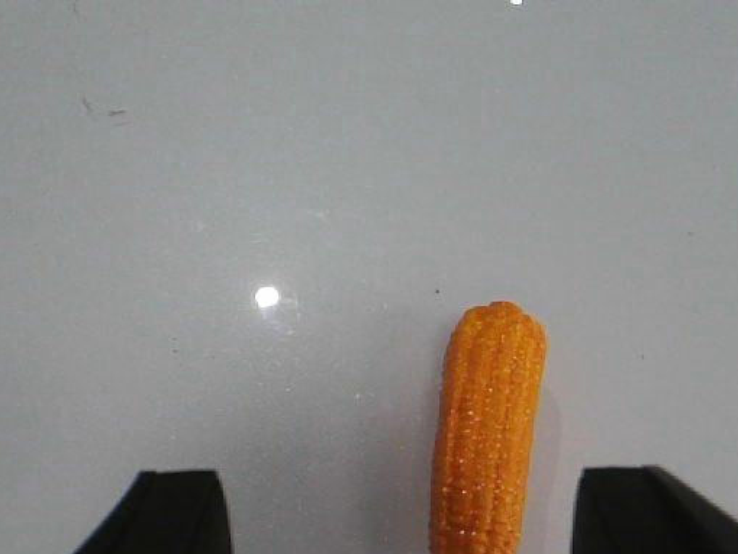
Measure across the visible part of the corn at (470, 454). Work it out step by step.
Real span ≈ 4.0 cm
Endpoints: (435, 450), (528, 463)
Apparent span = √((528 - 435)² + (463 - 450)²) = 94 px
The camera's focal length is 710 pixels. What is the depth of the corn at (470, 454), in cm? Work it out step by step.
Distance from the camera = focal length · real span / apparent span = 710 · 4.0 / 94 = 30.2 cm
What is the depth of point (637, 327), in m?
0.370
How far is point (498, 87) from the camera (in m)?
0.454
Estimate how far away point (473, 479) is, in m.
0.294
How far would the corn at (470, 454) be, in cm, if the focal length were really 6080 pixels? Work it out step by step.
Distance from the camera = focal length · real span / apparent span = 6080 · 4.0 / 94 = 258.7 cm
